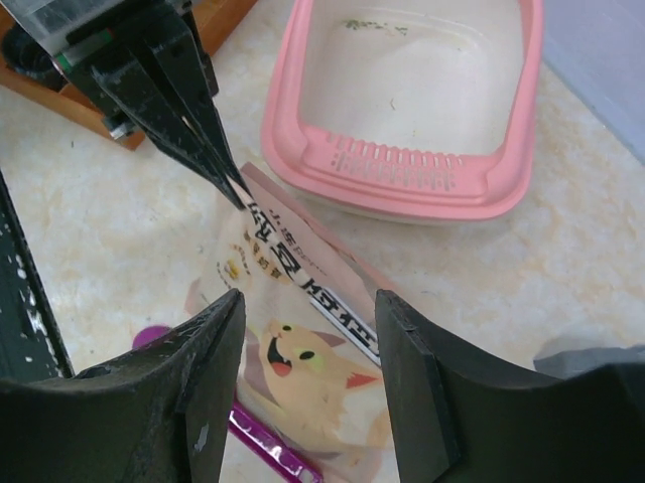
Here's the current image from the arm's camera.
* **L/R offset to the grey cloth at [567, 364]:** right by 9.4 in
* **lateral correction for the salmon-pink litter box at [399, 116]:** right
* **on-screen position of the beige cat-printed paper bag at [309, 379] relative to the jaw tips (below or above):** below
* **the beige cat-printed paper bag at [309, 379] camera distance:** 11.4 in
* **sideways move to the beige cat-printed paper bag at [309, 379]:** left by 0.2 in
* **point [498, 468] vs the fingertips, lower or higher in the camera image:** lower
